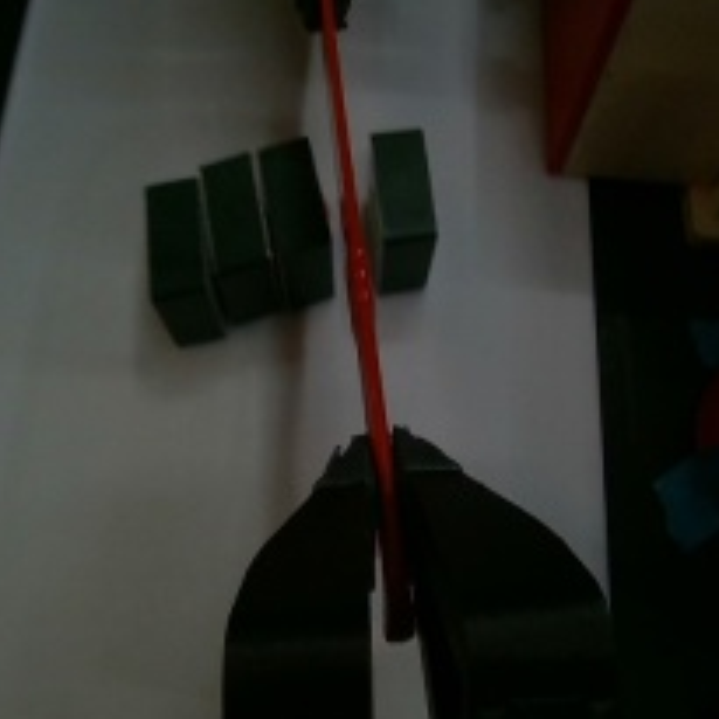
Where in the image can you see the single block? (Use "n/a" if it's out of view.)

<398, 212>

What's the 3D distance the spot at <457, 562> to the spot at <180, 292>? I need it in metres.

0.151 m

